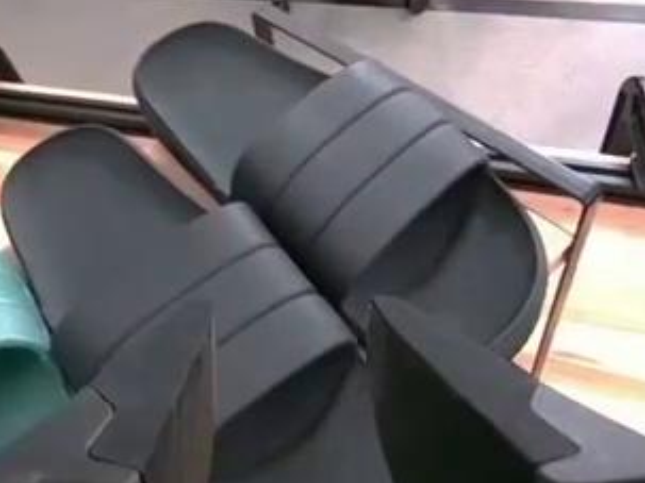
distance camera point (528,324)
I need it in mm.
The depth is 265 mm.

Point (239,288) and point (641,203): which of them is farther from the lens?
It would be point (641,203).

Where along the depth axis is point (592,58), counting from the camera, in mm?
The depth is 1822 mm.

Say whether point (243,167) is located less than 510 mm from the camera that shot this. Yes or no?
Yes.

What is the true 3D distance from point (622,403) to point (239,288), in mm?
About 268 mm apart.

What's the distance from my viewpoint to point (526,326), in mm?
Point (526,326) sits about 264 mm away.

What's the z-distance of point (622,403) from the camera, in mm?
412 mm, roughly.

